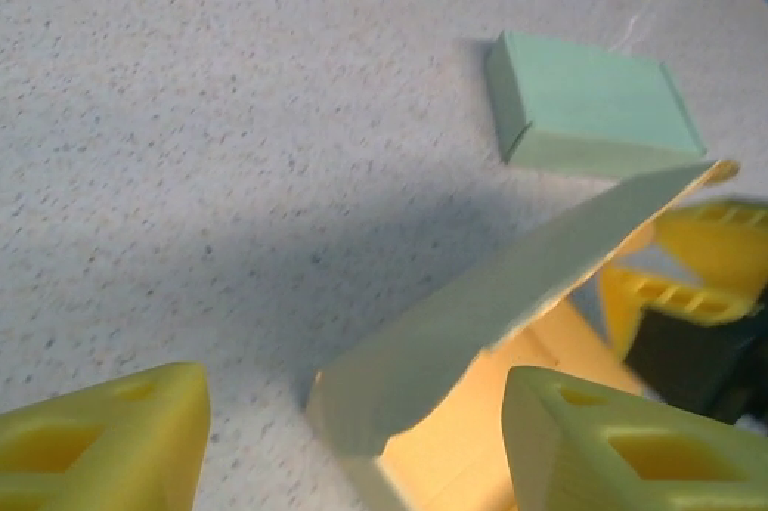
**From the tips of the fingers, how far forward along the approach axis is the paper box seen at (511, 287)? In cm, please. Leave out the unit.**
9.4

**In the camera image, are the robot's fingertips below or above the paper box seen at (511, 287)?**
below

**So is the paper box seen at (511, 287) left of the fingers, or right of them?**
right

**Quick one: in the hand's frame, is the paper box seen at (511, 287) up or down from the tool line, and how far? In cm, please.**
5.0 down

